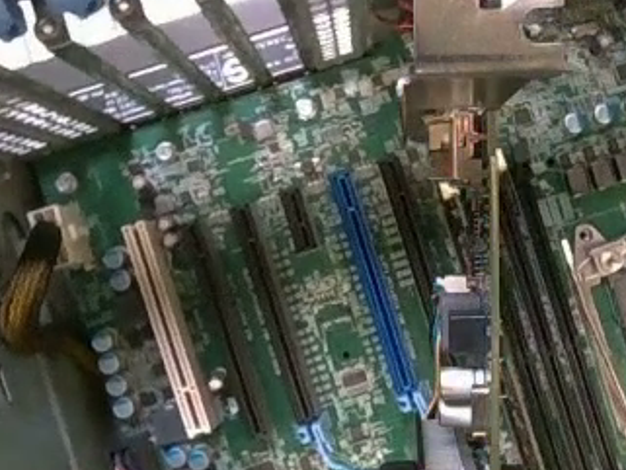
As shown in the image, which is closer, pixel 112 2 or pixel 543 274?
pixel 112 2

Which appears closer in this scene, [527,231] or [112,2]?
[112,2]

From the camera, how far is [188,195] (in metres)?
0.316

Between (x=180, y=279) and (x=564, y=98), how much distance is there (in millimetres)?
171

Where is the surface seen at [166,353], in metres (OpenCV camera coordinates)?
(-0.056, 0.046, 0.302)

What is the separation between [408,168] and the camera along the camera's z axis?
307 millimetres

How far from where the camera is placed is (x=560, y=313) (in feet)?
0.978

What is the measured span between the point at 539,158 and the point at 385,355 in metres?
0.101

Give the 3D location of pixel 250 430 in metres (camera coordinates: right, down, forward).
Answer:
(-0.024, 0.078, 0.308)

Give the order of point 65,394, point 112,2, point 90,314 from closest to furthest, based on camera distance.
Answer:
point 112,2
point 65,394
point 90,314

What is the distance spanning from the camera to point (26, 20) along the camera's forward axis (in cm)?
20.4

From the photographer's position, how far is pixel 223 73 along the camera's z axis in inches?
11.05

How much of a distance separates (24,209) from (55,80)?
0.095 metres

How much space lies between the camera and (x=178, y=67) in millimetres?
257

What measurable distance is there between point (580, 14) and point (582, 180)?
0.224ft

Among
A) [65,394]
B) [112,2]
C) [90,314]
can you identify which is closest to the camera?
[112,2]

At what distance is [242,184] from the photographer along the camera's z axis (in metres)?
0.315

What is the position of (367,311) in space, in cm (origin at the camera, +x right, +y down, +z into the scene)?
(2.2, 3.1, 30.9)

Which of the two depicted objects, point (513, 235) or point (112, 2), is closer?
point (112, 2)

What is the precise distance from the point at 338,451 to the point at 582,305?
0.114m

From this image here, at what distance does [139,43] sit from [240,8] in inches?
1.23

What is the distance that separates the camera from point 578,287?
0.298m

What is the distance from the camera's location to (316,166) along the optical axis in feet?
1.024
